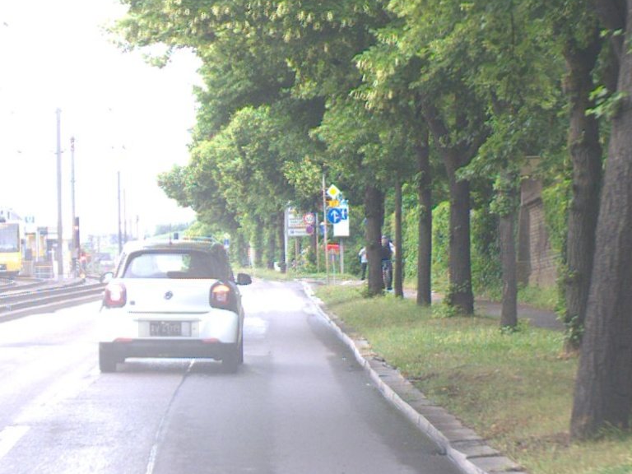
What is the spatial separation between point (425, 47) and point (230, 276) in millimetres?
10654

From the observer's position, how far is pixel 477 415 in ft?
75.3

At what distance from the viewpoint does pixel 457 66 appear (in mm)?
40839

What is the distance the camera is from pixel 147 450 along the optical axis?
66.1 feet

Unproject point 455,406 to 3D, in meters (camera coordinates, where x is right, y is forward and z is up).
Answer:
(1.21, 24.39, -1.46)

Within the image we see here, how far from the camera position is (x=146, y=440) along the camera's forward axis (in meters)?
20.9

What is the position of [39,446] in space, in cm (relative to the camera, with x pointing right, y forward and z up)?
(-201, 2046, -151)

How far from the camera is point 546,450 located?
18.5 m

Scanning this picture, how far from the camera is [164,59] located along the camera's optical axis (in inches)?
2060

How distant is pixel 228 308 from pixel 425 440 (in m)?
10.7

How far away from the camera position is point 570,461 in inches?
685

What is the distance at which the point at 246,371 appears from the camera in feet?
105

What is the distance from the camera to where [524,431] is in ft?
67.4

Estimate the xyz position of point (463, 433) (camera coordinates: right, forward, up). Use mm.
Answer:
(1116, 21301, -1471)
